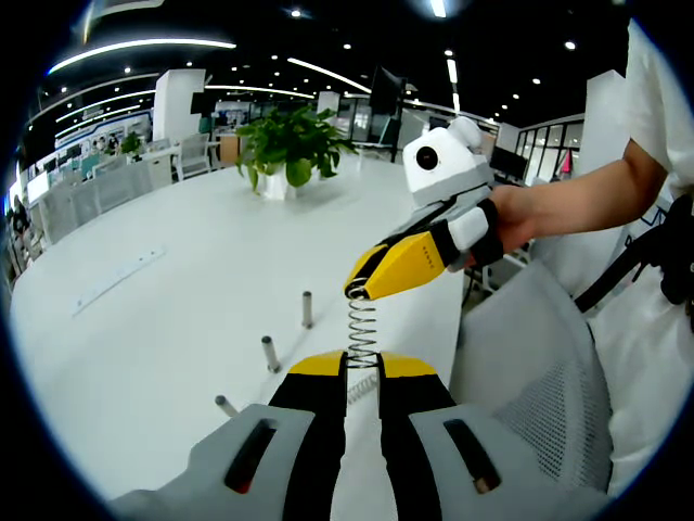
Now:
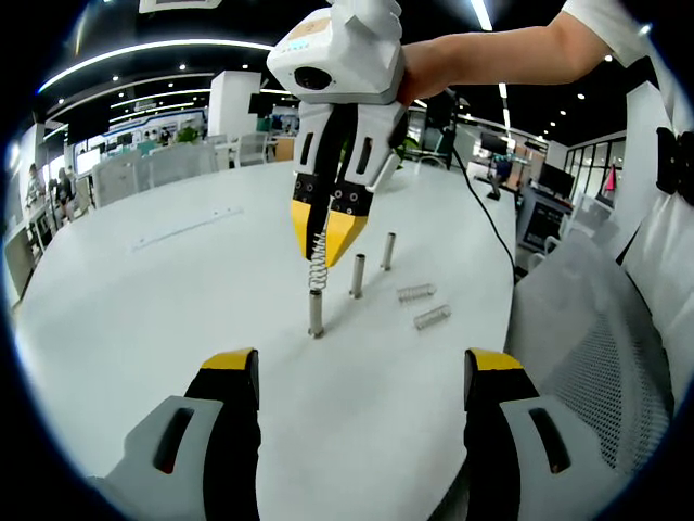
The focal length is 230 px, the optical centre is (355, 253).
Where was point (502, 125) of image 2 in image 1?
[451, 109]
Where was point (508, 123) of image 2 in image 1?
[457, 106]
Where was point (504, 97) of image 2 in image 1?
[454, 81]
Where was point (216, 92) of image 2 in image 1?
[160, 93]
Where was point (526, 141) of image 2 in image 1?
[476, 124]
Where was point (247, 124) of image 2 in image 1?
[190, 125]
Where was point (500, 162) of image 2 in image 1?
hidden
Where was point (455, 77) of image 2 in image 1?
moved
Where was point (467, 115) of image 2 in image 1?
[415, 100]
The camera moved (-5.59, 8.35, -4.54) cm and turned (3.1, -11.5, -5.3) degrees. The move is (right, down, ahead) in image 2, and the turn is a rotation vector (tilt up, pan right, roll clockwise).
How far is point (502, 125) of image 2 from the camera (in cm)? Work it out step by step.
In image 1: (451, 109)
Lens distortion: too large to triangulate
Depth ~ 446.6 cm
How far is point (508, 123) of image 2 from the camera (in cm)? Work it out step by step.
In image 1: (457, 106)
Lens distortion: too large to triangulate
Depth ~ 435.2 cm
